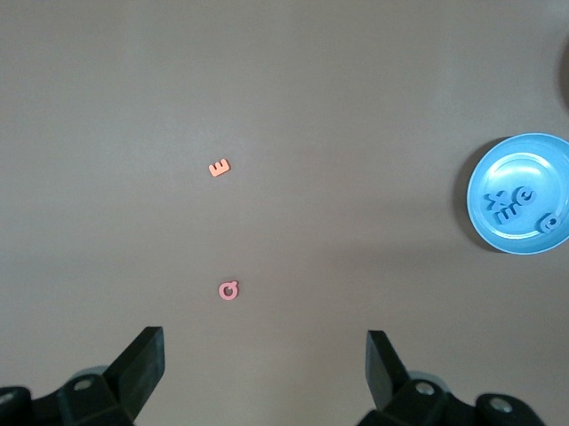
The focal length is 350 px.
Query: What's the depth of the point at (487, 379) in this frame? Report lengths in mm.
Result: 620 millimetres.
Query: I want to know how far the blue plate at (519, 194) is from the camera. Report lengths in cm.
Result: 56.6 centimetres.
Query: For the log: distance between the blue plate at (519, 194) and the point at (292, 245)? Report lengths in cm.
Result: 38.9 centimetres.
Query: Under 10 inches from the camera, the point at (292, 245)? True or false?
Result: False.
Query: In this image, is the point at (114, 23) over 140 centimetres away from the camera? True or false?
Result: False.
